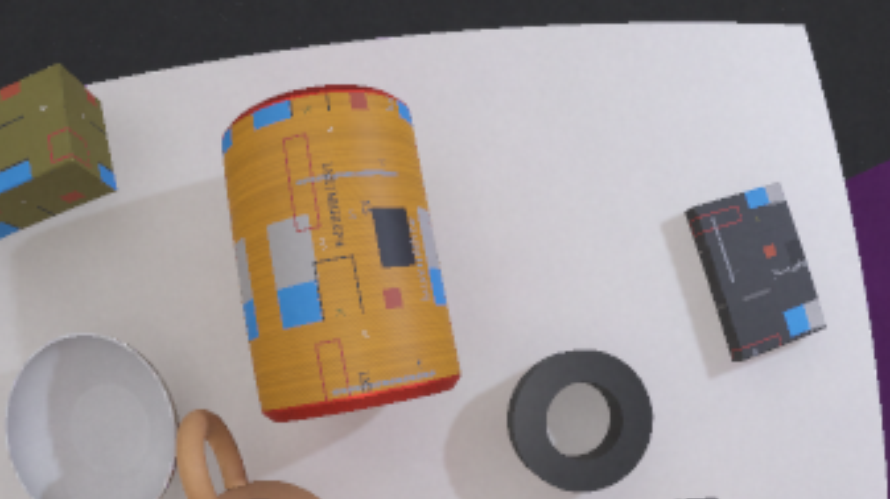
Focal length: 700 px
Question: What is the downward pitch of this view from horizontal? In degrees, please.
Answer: 80

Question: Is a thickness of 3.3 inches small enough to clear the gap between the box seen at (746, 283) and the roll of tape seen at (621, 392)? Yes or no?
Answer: No.

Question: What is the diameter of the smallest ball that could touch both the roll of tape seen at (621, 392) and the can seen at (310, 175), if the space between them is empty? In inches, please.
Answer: 1.1

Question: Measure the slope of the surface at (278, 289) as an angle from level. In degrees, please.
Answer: 30

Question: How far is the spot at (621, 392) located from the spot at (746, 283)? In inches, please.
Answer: 3.1

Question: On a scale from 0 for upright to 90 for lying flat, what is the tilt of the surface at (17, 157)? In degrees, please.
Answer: 90

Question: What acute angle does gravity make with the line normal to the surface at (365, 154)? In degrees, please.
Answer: 29

